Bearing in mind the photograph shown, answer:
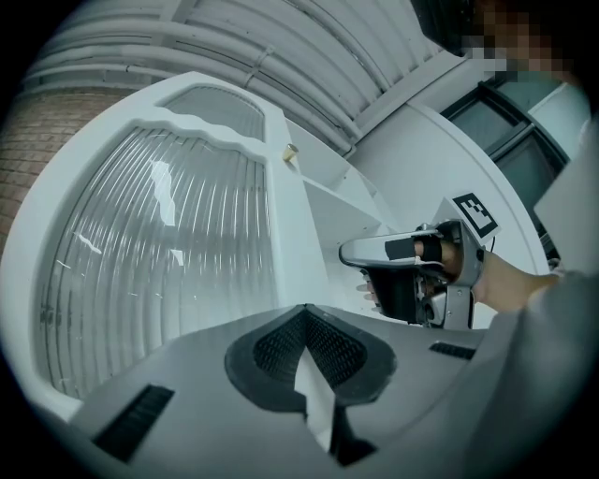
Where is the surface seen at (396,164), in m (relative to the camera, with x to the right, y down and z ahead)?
(0.793, -0.612, 0.970)

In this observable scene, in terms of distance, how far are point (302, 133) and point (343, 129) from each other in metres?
0.877

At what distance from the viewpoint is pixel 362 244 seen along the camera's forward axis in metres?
0.133

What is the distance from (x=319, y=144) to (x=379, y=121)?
47.01 inches

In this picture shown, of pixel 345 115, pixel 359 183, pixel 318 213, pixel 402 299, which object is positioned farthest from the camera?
pixel 345 115

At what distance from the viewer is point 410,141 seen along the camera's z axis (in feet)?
2.855

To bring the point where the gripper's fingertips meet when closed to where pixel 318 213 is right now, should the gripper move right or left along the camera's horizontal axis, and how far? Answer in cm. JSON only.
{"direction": "right", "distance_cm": 3.6}

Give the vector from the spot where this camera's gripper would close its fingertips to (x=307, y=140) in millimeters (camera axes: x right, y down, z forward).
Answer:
(14, -408, 349)

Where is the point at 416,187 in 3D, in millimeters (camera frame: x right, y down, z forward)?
(845, -367, 841)

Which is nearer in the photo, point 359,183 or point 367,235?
point 367,235

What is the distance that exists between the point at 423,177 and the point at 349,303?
3.407ft

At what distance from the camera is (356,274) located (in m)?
0.512

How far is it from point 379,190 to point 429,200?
0.408 meters

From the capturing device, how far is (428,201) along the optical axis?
77.0 cm

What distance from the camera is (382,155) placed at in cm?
107.3

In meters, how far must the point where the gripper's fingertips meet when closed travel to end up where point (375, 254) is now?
0.074

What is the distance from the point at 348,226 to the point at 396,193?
33.12 inches

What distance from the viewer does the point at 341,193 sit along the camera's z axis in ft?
2.057

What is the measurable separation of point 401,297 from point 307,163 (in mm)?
562

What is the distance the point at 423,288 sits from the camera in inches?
5.44

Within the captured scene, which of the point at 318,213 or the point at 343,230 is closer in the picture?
the point at 318,213

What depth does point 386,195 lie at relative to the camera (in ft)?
3.368

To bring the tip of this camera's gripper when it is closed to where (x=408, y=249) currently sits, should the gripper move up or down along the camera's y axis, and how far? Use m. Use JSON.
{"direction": "up", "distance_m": 0.042}

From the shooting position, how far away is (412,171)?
86.5 cm

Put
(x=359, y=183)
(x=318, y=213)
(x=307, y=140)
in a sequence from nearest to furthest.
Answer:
1. (x=318, y=213)
2. (x=307, y=140)
3. (x=359, y=183)

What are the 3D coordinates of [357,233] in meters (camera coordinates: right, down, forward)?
(0.211, -0.014, 0.504)

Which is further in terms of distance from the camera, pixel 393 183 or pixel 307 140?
pixel 393 183
